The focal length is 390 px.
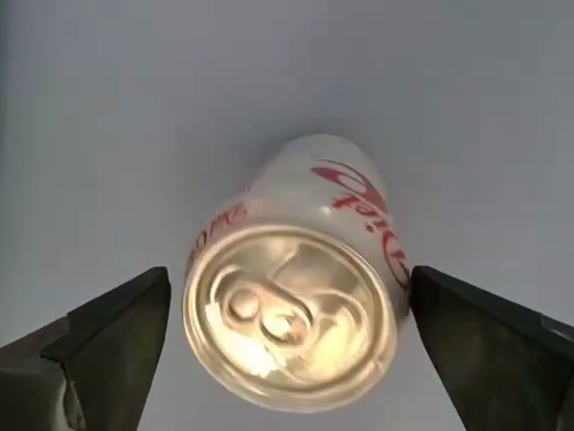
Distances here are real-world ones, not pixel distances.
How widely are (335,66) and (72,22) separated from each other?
13.0 cm

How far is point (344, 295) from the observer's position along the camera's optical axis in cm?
9.5

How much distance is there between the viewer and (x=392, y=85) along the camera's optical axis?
0.208 m

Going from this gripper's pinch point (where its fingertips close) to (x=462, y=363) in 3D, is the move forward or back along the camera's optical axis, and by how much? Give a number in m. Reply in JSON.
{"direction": "back", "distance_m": 0.022}

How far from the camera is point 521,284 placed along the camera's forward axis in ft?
0.849

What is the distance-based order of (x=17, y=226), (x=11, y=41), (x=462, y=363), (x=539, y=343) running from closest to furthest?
(x=539, y=343)
(x=462, y=363)
(x=11, y=41)
(x=17, y=226)

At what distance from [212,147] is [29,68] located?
0.098m

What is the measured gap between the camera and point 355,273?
0.309 ft

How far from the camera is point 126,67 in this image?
0.613ft

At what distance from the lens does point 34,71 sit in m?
0.181

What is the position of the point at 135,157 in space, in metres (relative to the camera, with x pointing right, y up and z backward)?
(-0.081, 0.031, -0.202)

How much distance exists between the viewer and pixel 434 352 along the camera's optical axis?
0.098 m

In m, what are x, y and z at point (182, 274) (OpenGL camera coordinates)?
(-0.063, -0.035, -0.228)

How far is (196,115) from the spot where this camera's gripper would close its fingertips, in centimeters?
12.5

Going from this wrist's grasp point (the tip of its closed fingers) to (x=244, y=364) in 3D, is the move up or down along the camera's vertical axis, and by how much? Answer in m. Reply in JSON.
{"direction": "down", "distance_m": 0.019}

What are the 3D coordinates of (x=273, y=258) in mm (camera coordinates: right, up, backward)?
(-4, -10, -94)

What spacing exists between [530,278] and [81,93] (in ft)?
0.939

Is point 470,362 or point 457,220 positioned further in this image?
point 457,220

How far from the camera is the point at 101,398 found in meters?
0.067

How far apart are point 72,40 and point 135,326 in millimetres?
163

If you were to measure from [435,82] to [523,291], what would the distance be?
149 mm

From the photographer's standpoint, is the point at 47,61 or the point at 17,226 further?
the point at 17,226

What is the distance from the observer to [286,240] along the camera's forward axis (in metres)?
0.094

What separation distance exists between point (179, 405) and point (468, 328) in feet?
0.756

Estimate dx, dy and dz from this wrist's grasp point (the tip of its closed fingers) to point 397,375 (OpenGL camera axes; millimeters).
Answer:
(74, -89, -159)

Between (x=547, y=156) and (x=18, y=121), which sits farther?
(x=547, y=156)

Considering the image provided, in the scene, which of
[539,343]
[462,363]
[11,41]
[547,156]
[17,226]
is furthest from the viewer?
[547,156]
